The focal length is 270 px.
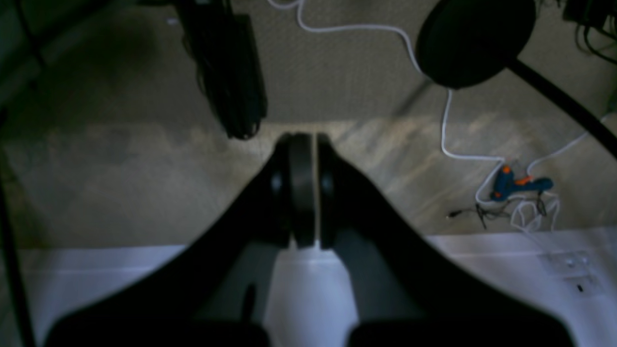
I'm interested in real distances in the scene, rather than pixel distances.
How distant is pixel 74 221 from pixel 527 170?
146.0 centimetres

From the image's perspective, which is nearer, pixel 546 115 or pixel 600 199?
pixel 546 115

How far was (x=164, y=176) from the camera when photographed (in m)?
0.757

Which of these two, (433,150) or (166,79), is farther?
(433,150)

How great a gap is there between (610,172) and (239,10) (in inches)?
50.29

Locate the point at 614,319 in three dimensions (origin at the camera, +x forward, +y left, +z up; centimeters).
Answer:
(103.0, -121.6, -57.9)

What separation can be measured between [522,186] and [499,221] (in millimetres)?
220

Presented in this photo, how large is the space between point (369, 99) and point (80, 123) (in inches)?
25.87

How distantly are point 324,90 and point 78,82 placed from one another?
499 millimetres

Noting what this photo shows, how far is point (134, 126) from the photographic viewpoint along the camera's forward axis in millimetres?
633

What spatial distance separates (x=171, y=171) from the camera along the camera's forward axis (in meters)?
0.743

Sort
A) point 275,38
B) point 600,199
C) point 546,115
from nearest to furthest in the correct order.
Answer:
point 275,38, point 546,115, point 600,199

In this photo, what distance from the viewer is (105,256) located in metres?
1.026

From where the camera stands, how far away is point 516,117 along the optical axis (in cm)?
70.6

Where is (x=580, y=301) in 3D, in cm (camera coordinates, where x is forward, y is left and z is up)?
(106.3, -110.2, -52.0)

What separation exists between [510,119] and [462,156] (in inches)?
5.87

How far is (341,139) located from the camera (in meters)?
0.706

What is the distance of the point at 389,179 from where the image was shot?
2.744 ft

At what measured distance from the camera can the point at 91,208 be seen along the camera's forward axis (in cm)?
82.7

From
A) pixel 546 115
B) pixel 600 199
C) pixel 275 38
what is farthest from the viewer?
pixel 600 199

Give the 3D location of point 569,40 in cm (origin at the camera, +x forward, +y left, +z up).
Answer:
(55.9, -55.4, 28.1)

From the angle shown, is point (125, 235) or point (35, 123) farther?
point (125, 235)

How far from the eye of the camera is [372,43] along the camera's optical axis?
0.535 metres
